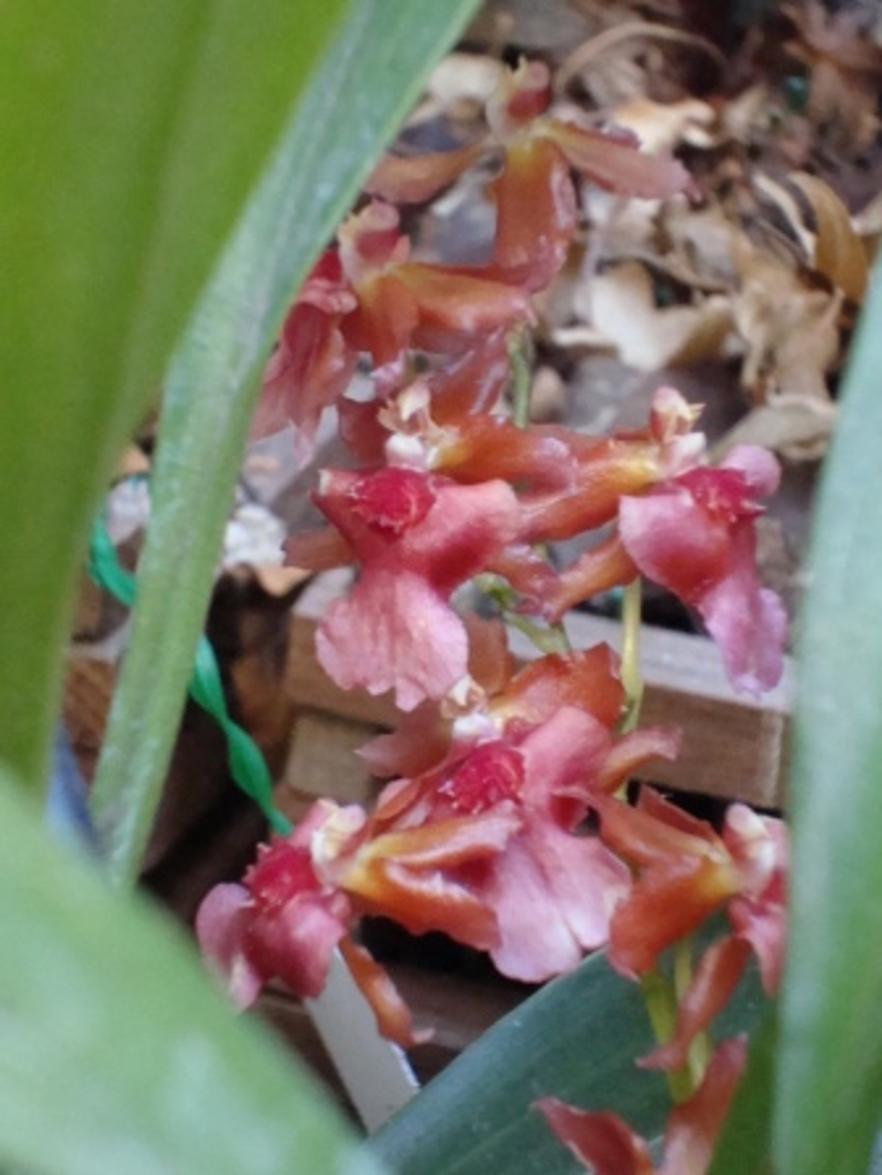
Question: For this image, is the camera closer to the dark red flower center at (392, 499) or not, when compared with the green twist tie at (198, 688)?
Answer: Yep.

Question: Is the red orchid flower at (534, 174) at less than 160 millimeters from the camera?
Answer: Nope.

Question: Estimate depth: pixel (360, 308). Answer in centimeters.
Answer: 20.8 centimeters.

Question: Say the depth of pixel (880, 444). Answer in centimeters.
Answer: 13.5 centimeters.

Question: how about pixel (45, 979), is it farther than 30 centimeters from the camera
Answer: Nope.

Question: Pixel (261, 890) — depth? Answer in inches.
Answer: 7.7 inches.

